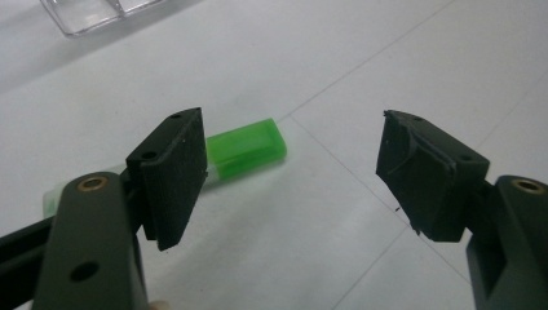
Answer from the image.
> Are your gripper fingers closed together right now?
No, they are wide apart.
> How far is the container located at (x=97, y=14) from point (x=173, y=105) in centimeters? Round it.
11 centimetres.
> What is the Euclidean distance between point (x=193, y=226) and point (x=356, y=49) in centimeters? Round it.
17 centimetres.
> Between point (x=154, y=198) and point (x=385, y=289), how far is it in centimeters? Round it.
12 centimetres.
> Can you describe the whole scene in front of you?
My two black gripper fingers are spread open above a white surface marked with thin lines. A marker-like object with a bright green end lies partly behind the left finger. Part of a clear plastic container shows at the top left.
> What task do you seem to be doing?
Possibly picking up a green-ended, marker-like object
